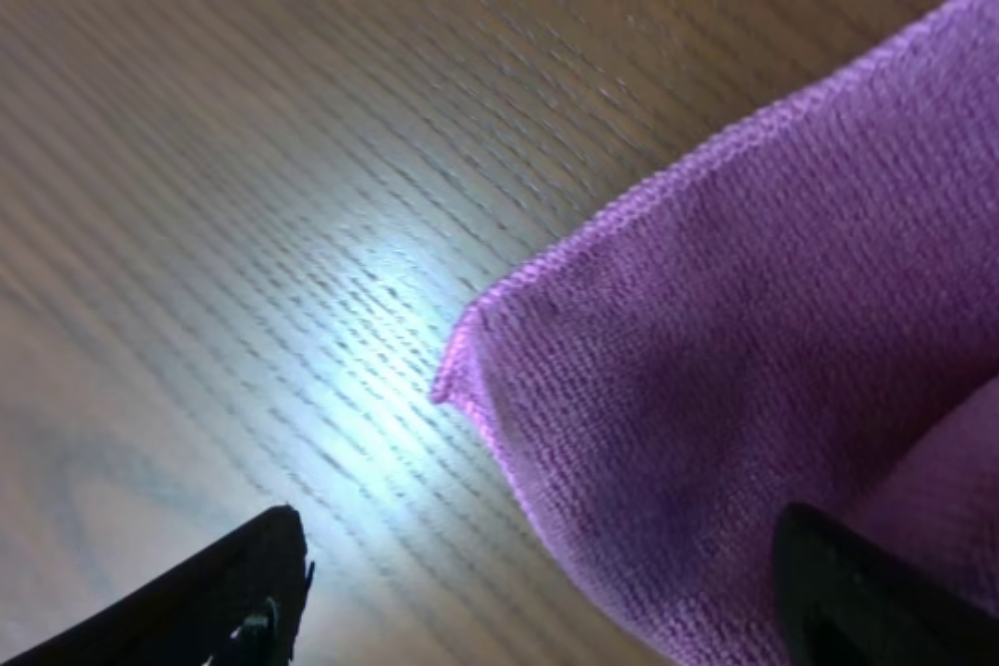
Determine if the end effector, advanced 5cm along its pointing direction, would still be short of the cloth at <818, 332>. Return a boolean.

false

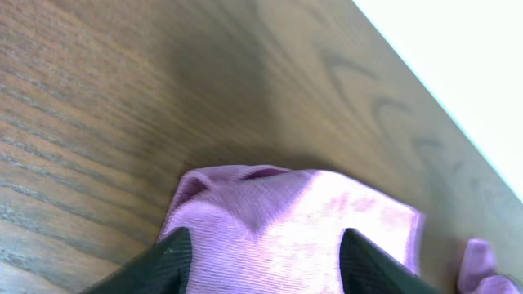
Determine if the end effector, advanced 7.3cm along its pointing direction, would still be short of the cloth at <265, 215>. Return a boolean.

false

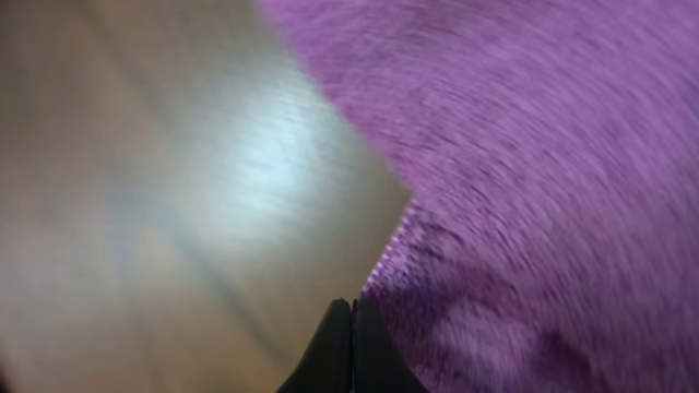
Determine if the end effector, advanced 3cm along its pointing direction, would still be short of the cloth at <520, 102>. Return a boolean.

false

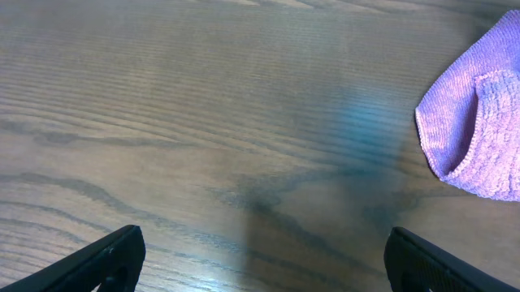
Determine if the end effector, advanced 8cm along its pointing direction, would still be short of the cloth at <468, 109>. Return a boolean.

true

